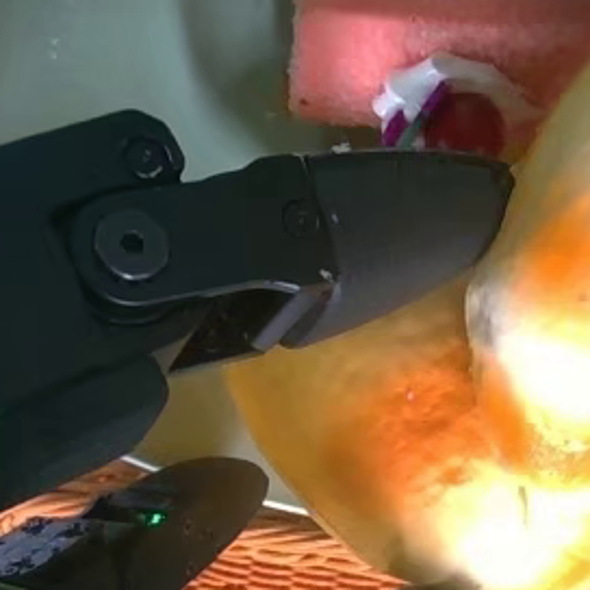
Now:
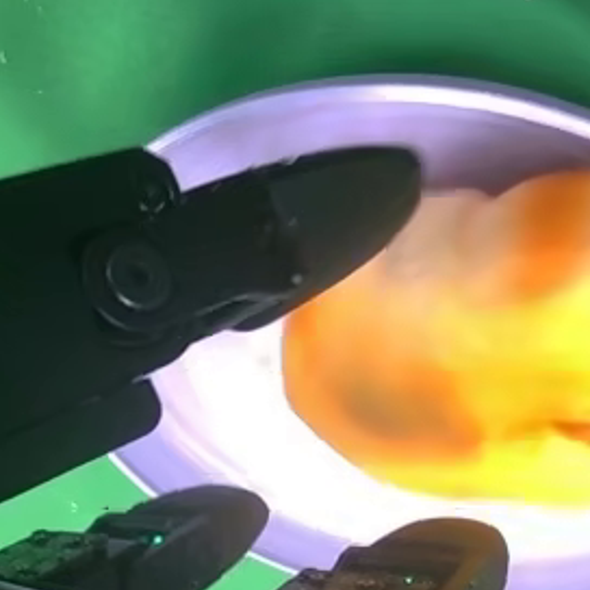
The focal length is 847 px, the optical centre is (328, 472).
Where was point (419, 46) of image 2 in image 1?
out of view
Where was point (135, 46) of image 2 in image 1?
out of view
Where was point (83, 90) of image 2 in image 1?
out of view
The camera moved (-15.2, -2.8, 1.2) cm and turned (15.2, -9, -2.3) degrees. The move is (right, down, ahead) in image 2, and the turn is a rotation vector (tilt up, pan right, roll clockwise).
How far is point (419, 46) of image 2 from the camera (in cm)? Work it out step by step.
Same point in image 1: out of view, so can't triangulate
Depth ~ 16.3 cm
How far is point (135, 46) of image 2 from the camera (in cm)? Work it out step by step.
Same point in image 1: out of view, so can't triangulate
Depth ~ 17.6 cm
